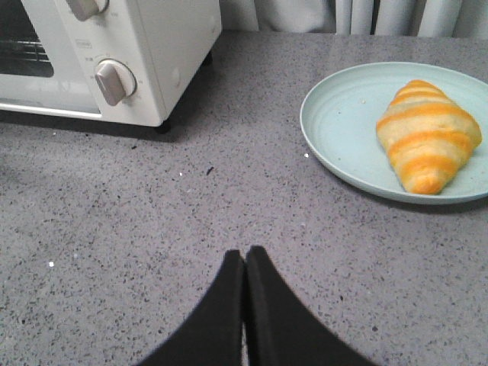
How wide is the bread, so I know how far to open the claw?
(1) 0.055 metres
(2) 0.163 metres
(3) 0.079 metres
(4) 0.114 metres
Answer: 3
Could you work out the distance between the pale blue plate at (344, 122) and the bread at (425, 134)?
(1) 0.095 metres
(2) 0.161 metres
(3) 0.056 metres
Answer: 1
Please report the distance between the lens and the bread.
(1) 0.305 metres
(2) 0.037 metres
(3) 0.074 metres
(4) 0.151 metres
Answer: 1
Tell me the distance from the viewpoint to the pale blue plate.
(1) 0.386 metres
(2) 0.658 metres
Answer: 1
